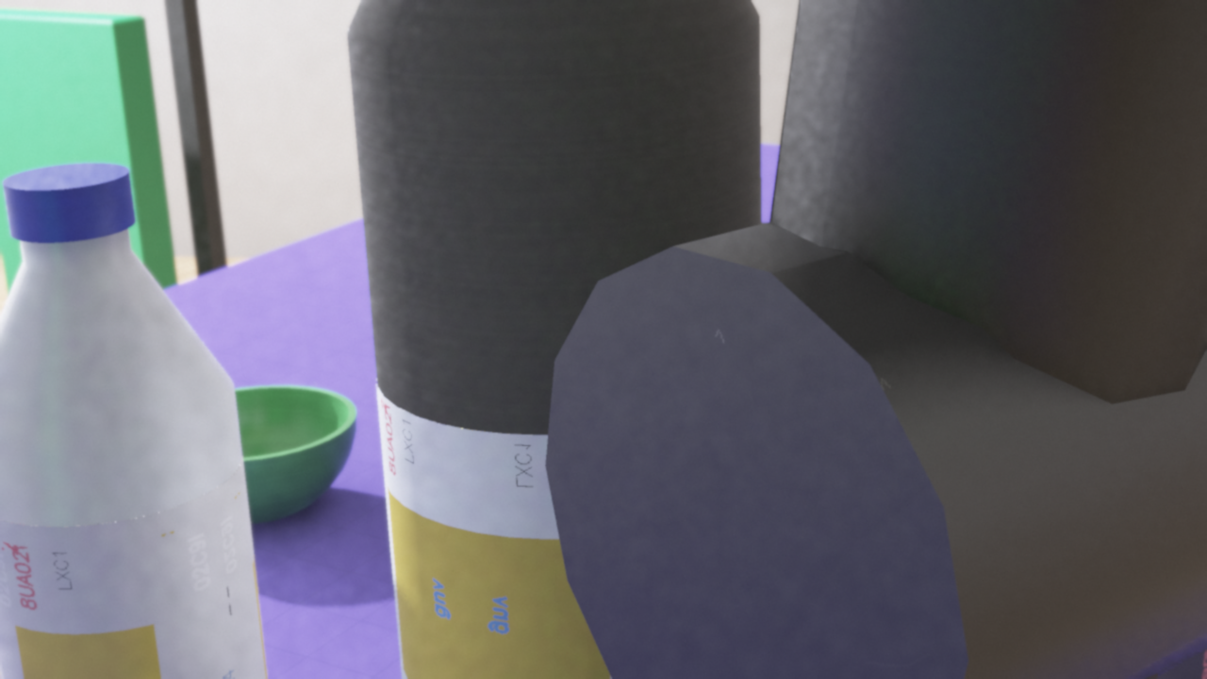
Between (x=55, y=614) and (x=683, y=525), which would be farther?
(x=55, y=614)

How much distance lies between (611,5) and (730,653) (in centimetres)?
12.6

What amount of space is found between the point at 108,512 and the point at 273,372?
1.516 feet

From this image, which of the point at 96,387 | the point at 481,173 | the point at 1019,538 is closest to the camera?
the point at 1019,538

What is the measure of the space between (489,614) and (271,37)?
127.29 inches

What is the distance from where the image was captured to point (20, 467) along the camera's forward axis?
39.9 cm

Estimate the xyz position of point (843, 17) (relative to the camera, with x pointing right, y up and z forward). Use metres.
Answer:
(0.035, 0.046, 0.241)

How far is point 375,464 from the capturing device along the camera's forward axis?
73.7 centimetres

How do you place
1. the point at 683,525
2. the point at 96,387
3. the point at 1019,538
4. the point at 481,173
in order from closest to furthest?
the point at 1019,538, the point at 683,525, the point at 481,173, the point at 96,387

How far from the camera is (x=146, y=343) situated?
0.408 metres

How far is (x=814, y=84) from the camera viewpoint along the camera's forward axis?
0.823ft

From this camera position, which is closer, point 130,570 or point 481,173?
point 481,173

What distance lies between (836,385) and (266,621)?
0.407 m

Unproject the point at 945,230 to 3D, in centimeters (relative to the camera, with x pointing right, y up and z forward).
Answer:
(4.9, 1.6, 23.8)

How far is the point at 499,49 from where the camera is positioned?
317 millimetres

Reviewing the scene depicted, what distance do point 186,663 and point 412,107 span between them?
0.172 m

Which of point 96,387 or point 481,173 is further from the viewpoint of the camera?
point 96,387

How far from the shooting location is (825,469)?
24.1 centimetres

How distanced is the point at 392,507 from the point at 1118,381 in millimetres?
180

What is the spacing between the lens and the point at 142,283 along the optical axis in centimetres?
41.5

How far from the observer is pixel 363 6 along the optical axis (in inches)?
13.55

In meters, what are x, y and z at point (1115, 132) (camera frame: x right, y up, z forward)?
(0.070, 0.028, 0.228)

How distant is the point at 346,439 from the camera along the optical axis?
0.677 m
